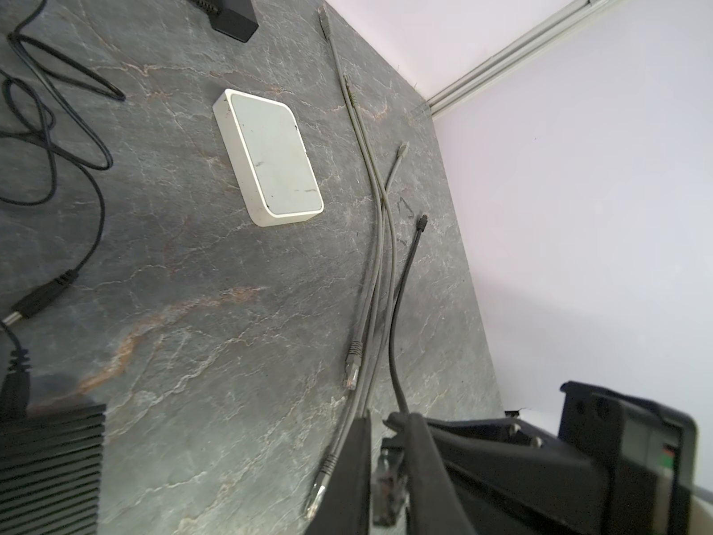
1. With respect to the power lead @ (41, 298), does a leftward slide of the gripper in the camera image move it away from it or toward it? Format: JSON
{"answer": "toward it"}
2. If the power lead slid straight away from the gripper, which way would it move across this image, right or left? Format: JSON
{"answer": "left"}
